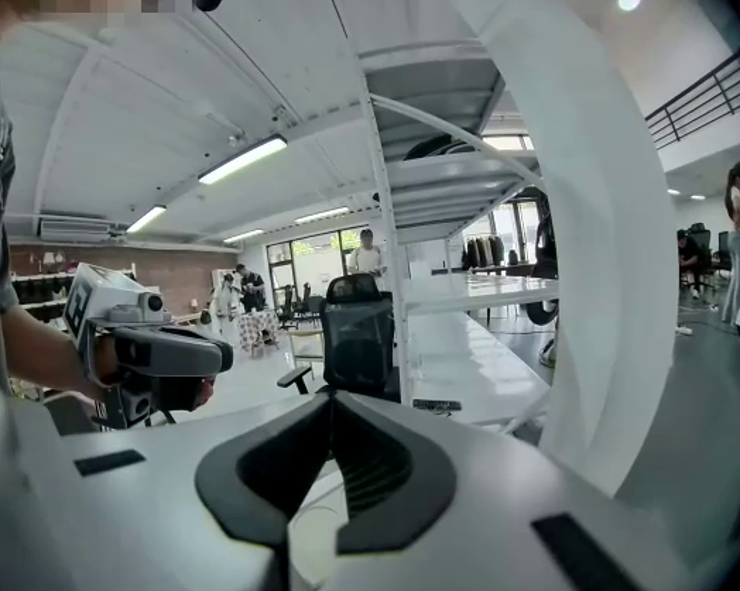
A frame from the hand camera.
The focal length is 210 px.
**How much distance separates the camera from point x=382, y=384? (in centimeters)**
124.1 cm.

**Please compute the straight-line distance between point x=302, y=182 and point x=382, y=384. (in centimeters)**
333.2 cm.

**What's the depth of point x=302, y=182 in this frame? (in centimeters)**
318.8 cm.

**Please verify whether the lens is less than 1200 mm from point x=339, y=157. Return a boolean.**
False

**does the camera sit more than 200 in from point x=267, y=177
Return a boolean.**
False

